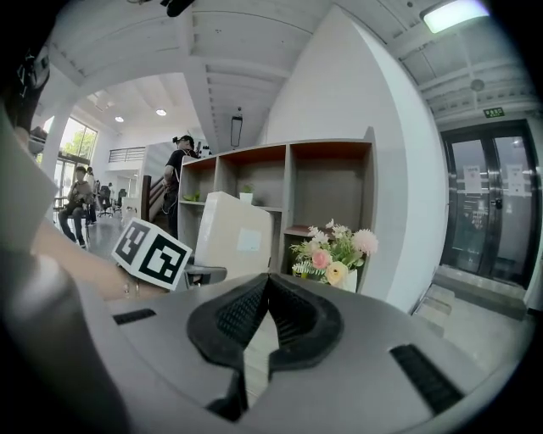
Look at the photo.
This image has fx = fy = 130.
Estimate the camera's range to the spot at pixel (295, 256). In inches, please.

Approximately 18.3 inches.

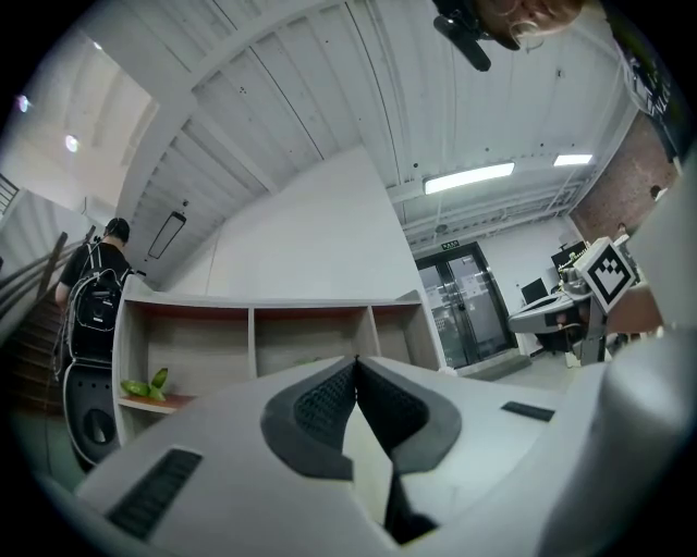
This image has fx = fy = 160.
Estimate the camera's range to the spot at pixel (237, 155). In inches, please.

Approximately 41.2 inches.

